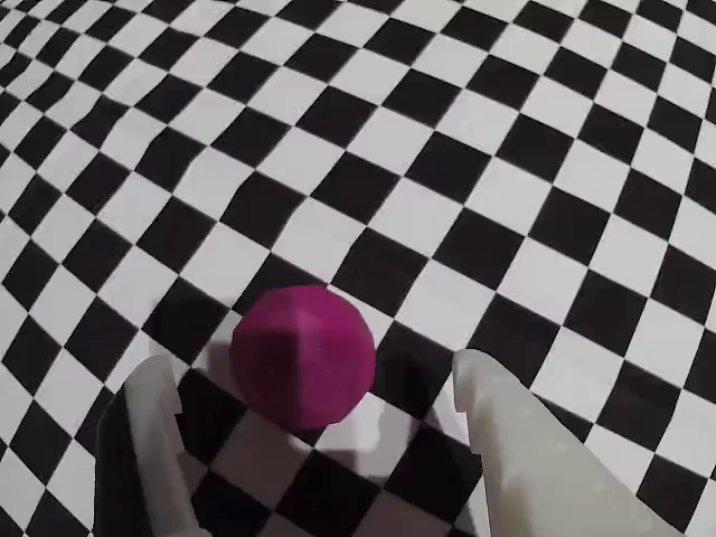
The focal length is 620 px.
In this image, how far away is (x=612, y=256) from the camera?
0.552 ft

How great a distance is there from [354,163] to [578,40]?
99mm

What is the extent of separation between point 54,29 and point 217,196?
145 mm

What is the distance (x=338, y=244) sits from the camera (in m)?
0.171

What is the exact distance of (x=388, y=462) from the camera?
146mm

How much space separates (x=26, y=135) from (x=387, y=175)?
14.7cm

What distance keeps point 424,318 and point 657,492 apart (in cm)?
8.1

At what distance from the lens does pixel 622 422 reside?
5.83 inches

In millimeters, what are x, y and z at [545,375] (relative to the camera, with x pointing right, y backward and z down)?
(37, -154, 29)

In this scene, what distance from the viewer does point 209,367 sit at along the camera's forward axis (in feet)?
0.515

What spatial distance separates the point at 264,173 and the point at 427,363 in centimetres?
7.6

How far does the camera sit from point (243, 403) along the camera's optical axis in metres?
0.153

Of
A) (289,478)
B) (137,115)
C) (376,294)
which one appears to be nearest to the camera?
(289,478)

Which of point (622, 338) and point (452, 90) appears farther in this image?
point (452, 90)

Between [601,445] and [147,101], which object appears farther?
[147,101]

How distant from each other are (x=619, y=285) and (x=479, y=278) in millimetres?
40

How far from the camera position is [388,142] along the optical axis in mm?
186

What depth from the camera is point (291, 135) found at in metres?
0.188

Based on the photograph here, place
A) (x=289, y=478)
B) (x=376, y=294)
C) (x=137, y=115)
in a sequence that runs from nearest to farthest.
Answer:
(x=289, y=478) < (x=376, y=294) < (x=137, y=115)

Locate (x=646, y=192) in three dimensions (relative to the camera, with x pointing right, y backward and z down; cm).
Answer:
(7.6, -17.7, -2.2)

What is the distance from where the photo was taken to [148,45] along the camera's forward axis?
0.688 feet

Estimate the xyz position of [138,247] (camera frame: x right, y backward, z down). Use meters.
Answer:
(-0.081, -0.172, -0.005)

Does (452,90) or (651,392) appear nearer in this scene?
(651,392)
